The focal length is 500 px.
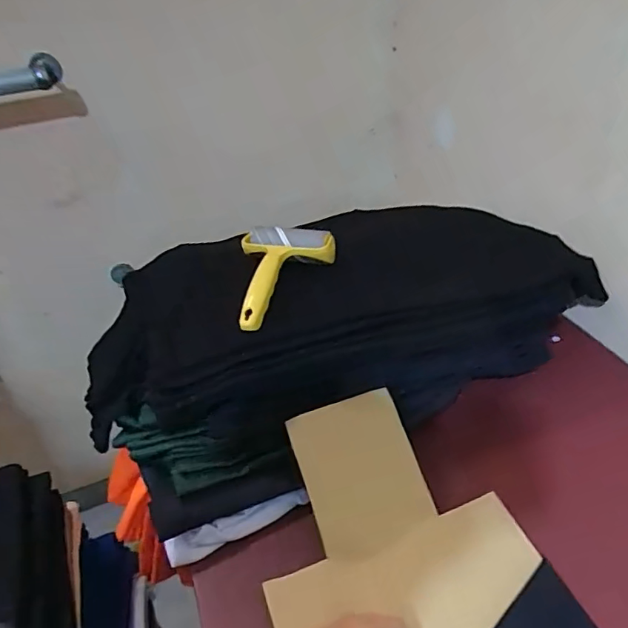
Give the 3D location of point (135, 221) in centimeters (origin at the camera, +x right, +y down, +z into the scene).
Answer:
(-40.4, -21.0, 114.1)

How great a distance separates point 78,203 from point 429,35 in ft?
2.729

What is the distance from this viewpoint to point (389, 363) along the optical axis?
582 mm

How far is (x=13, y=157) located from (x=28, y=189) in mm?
74

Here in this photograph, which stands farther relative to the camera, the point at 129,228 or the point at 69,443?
the point at 69,443

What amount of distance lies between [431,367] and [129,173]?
77.7 cm

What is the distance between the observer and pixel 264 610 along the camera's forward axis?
49.5 cm

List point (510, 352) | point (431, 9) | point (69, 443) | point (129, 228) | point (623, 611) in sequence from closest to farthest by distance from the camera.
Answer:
point (623, 611) → point (510, 352) → point (431, 9) → point (129, 228) → point (69, 443)

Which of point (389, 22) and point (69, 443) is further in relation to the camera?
point (69, 443)

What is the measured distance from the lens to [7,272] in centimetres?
108.8

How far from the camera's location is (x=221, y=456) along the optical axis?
0.563 metres

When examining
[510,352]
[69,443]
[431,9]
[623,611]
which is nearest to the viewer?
[623,611]

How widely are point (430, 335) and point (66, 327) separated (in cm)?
91.7

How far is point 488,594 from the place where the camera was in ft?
1.594

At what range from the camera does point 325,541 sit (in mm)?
526

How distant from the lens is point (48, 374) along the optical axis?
1.205 metres

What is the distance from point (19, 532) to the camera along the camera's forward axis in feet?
2.095

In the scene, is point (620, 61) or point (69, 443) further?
point (69, 443)

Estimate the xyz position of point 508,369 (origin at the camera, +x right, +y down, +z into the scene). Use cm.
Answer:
(26.1, 7.5, 67.8)

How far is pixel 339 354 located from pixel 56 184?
822 millimetres

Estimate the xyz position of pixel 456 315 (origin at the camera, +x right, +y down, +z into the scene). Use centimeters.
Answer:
(16.6, 0.1, 58.9)

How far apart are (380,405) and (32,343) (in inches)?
36.99

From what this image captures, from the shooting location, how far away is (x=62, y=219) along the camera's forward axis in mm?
1115
